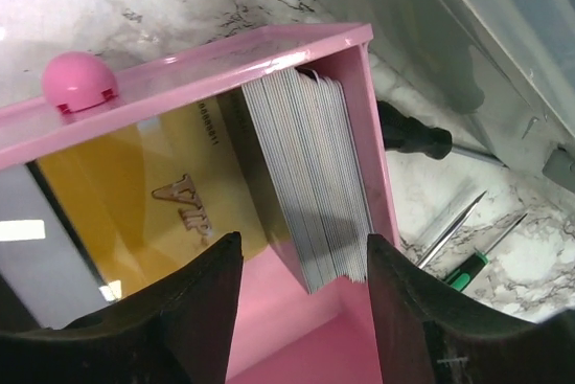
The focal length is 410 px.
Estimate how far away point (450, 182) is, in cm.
25.9
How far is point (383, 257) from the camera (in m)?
0.117
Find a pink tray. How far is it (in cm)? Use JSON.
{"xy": [326, 41], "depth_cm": 10.6}
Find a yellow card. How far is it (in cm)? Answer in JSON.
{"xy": [155, 203], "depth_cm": 15.7}
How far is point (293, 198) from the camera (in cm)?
13.6
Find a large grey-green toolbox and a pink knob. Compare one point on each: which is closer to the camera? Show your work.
Large grey-green toolbox: pixel (526, 30), depth ≈ 8.3 cm
Pink knob: pixel (76, 81), depth ≈ 10.6 cm
Depths: 8.3 < 10.6
Answer: large grey-green toolbox
